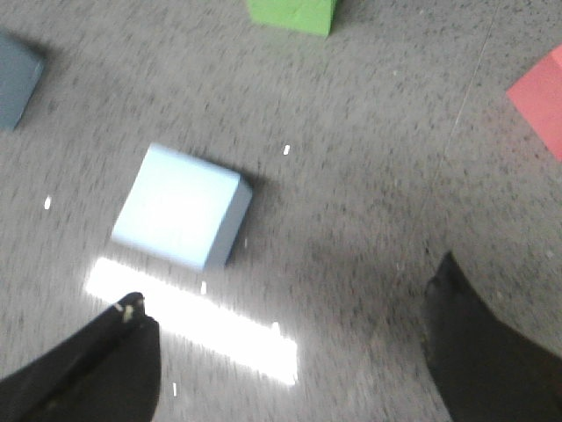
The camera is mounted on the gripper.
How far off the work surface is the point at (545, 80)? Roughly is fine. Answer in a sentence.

The point at (545, 80) is 0.04 m above the work surface.

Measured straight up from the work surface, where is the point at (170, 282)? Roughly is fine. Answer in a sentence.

The point at (170, 282) is 0.00 m above the work surface.

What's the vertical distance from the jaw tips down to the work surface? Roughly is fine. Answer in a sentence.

The tool tip's height over the work surface is 0.19 m.

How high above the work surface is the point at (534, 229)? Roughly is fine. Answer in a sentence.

Relative to the work surface, the height of the point at (534, 229) is 0.00 m.

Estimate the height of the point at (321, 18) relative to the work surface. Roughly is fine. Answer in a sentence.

Relative to the work surface, the height of the point at (321, 18) is 0.02 m.

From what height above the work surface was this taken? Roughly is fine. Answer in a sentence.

The camera is 0.31 m above the work surface.

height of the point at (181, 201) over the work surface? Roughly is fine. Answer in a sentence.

Measured up from the work surface, the point at (181, 201) is at 0.06 m.

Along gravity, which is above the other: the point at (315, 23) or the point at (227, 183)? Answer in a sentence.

Of the point at (315, 23) and the point at (227, 183), the point at (227, 183) is higher.

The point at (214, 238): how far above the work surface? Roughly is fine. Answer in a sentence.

The point at (214, 238) is 0.06 m above the work surface.

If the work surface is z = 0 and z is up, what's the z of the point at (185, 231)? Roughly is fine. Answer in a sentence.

Measured up from the work surface, the point at (185, 231) is at 0.06 m.

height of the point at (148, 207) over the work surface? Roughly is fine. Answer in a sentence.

Relative to the work surface, the height of the point at (148, 207) is 0.06 m.

